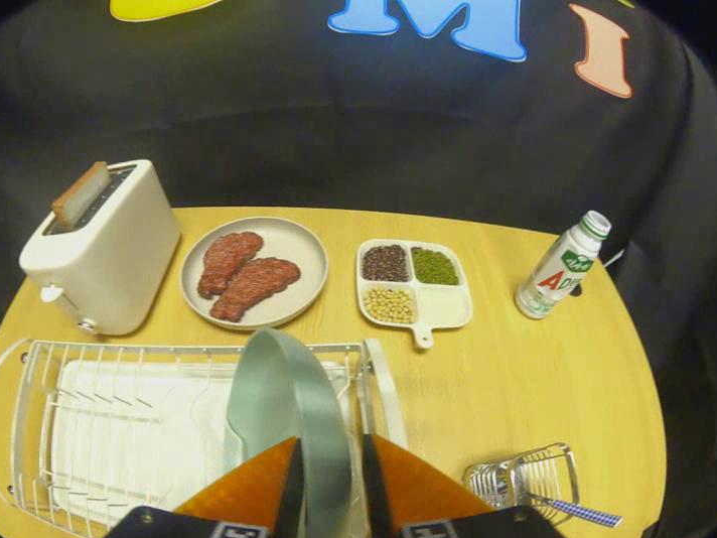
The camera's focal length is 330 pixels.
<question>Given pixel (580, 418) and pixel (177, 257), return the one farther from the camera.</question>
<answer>Pixel (177, 257).</answer>
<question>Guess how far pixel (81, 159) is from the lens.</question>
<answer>434 millimeters.</answer>
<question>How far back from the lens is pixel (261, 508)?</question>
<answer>70 millimeters.</answer>
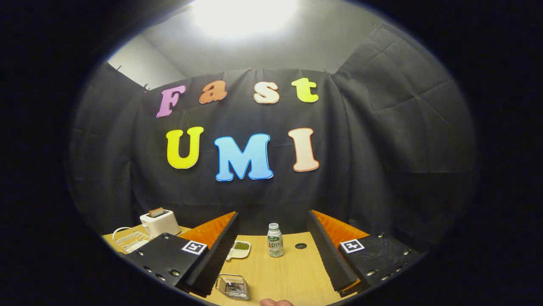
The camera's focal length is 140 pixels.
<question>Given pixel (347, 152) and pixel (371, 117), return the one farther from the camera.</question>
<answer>Pixel (347, 152).</answer>
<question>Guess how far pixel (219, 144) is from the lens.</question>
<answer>776 millimeters.</answer>
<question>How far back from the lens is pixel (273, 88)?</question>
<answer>860 millimeters.</answer>
